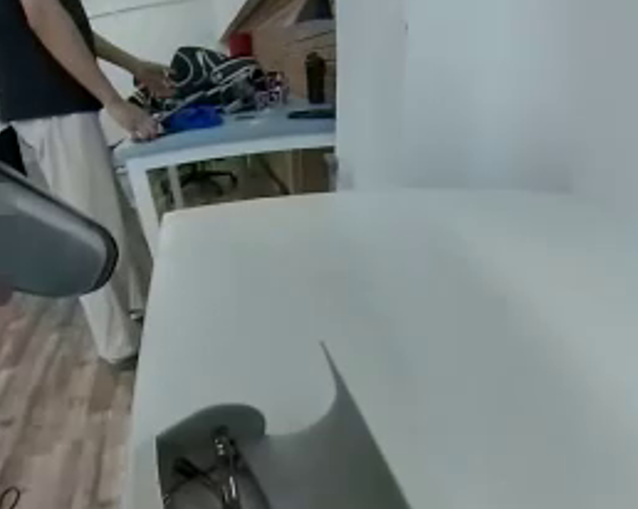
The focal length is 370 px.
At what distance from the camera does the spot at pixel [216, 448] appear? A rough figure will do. 15 cm
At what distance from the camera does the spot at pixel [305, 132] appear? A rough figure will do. 113 cm
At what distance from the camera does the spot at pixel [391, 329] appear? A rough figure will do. 24 cm
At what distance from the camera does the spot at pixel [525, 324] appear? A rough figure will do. 25 cm
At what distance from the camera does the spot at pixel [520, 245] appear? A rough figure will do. 37 cm
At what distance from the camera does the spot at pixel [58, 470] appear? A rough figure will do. 80 cm
